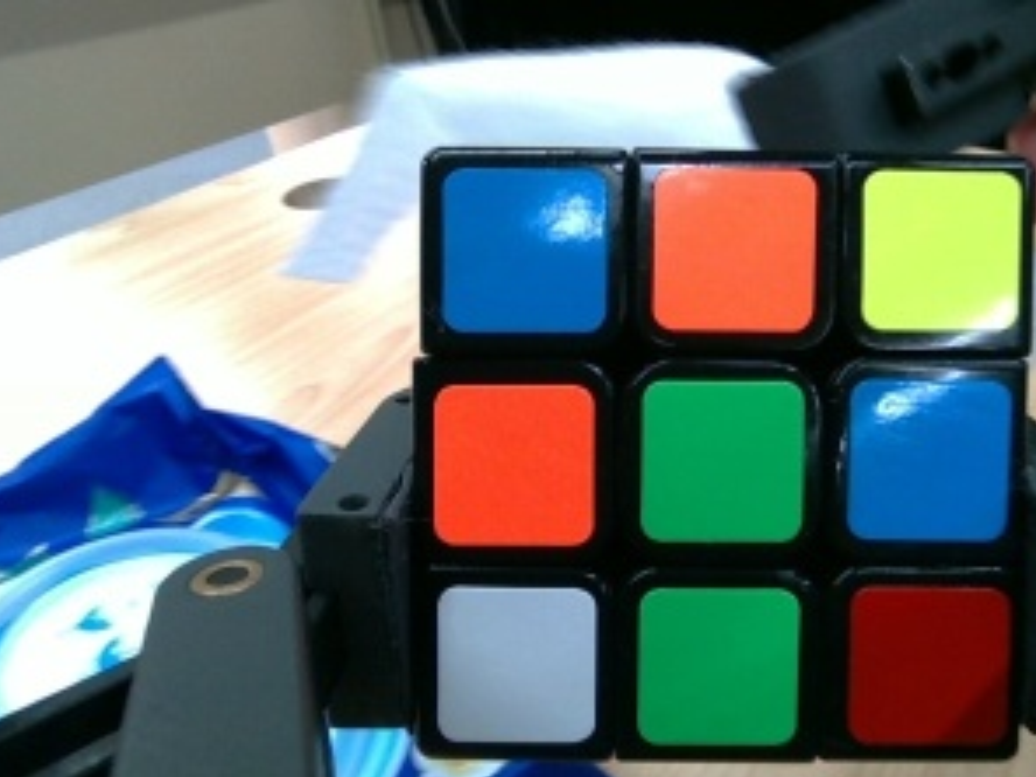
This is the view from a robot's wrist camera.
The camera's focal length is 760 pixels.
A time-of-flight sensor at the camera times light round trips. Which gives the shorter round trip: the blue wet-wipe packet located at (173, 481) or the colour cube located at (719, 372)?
the colour cube
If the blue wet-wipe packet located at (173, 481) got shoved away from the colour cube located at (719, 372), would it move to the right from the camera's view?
no
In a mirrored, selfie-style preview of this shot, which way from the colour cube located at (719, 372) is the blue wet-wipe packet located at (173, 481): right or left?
right
